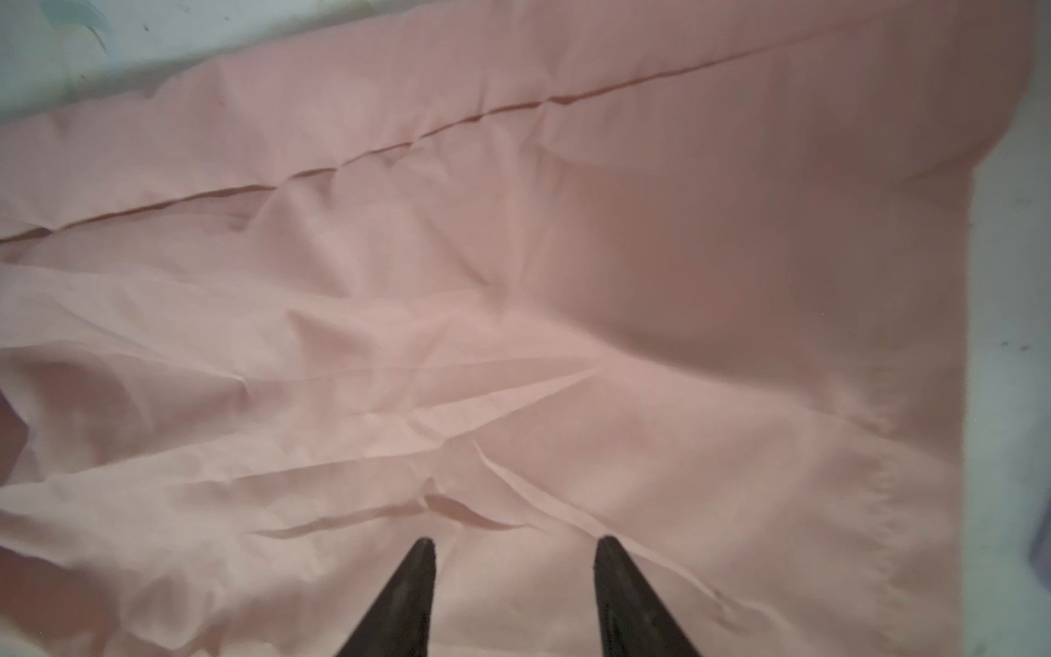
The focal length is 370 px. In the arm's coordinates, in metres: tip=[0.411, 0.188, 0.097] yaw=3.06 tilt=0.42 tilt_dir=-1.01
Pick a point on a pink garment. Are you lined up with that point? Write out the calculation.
Pink garment: at (509, 279)
Where the gripper would land: (554, 441)
Offset right in the image ≈ -0.020 m
Offset up in the image ≈ 0.069 m
Image right, in the arm's axes = (cos(yaw), sin(yaw)) = (cos(3.06), sin(3.06)) = (-0.997, 0.082)
Image up, in the arm's axes = (-sin(yaw), cos(yaw)) = (-0.082, -0.997)
Move = offset right × image right + offset up × image up = -0.020 × (-0.997, 0.082) + 0.069 × (-0.082, -0.997) = (0.014, -0.070) m
Target = tip + move = (0.411, 0.188) + (0.014, -0.070) = (0.425, 0.118) m
Length of the move = √(0.014² + (-0.070)²) = 0.071 m
Lined up (within 0.02 m)? 0.071 ≥ 0.02, so no
